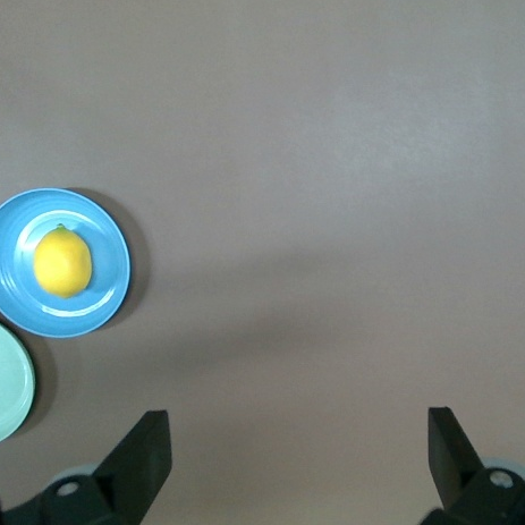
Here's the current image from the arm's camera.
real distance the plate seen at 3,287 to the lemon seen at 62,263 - 12.7 centimeters
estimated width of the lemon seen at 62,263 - 7.6 centimeters
